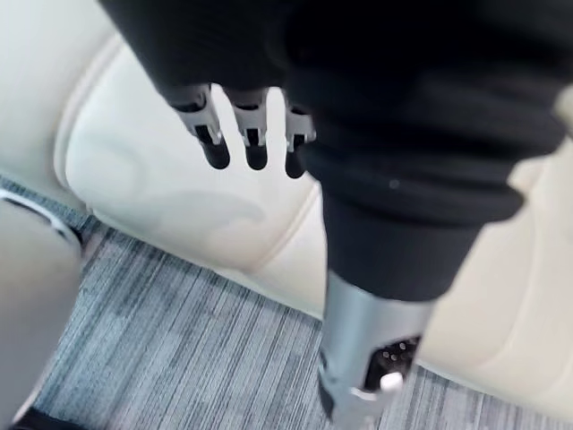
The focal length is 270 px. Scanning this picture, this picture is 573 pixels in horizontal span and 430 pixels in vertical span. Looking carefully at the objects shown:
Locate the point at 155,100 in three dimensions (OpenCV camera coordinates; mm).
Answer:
(-92, -82, 181)

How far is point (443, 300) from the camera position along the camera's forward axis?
31.8cm

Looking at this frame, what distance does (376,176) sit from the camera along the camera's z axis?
5.0cm

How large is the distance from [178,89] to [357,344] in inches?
3.34

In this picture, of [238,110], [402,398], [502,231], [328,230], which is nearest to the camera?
[328,230]

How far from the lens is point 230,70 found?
6.4cm

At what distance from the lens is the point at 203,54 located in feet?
0.201

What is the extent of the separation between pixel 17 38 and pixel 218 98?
114 millimetres

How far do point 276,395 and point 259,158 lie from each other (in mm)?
599

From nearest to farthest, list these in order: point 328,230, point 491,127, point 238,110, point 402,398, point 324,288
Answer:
1. point 491,127
2. point 328,230
3. point 238,110
4. point 324,288
5. point 402,398

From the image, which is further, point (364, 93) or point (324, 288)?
point (324, 288)

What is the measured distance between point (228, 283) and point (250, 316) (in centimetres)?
8.8

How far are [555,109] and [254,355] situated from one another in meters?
0.632

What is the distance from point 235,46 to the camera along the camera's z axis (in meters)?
0.057

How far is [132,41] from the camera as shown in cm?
6.5

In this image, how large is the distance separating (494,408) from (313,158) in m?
1.310

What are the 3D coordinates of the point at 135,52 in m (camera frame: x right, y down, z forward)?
(-0.040, -0.043, 0.069)

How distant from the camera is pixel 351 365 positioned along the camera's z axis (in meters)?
0.074

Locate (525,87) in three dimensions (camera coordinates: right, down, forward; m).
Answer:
(0.029, -0.017, 0.034)

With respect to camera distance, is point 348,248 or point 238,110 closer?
point 348,248

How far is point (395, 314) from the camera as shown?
0.063 metres

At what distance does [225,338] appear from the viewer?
0.556 meters
